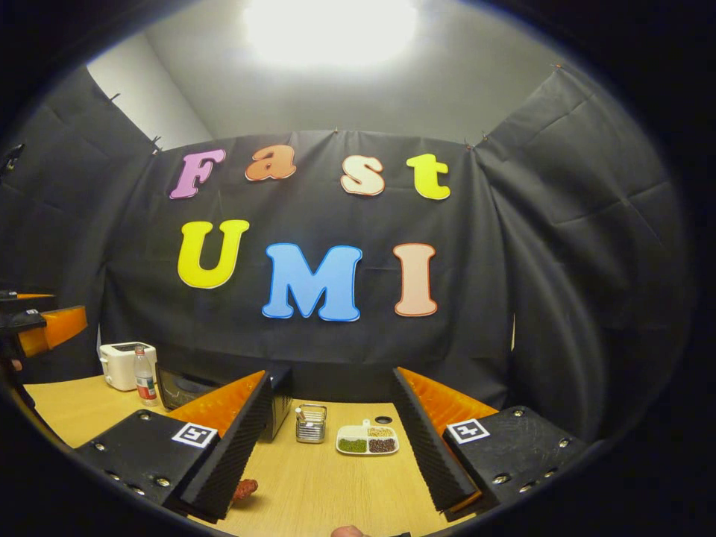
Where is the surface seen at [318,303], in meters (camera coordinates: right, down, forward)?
(-0.133, 0.138, 0.800)

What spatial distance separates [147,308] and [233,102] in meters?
2.17

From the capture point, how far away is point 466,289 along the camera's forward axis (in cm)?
81.3

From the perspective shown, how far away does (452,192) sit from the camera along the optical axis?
0.92 meters

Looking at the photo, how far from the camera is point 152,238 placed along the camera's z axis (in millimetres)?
768

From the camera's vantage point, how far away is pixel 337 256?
0.83 m

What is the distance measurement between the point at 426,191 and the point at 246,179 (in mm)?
769

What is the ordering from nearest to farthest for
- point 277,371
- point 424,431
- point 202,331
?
point 424,431, point 277,371, point 202,331

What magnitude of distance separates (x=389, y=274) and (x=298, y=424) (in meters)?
0.61

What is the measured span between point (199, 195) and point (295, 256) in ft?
1.94

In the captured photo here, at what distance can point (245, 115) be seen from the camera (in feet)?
5.56

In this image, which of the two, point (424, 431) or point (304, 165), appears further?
point (304, 165)

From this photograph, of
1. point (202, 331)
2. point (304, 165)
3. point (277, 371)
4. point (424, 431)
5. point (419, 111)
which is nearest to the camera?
point (424, 431)

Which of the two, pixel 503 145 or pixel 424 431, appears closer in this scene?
pixel 424 431

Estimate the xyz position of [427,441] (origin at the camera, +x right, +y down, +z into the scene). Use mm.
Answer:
(32, 81, 71)

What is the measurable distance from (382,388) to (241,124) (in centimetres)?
270.0

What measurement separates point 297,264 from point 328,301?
18.6cm

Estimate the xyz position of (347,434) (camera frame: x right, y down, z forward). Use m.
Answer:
(-0.010, 0.478, 0.470)

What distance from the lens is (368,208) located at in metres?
0.88

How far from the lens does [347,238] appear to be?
850mm

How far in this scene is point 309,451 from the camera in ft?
1.27

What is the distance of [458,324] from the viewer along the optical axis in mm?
792

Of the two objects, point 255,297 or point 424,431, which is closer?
point 424,431
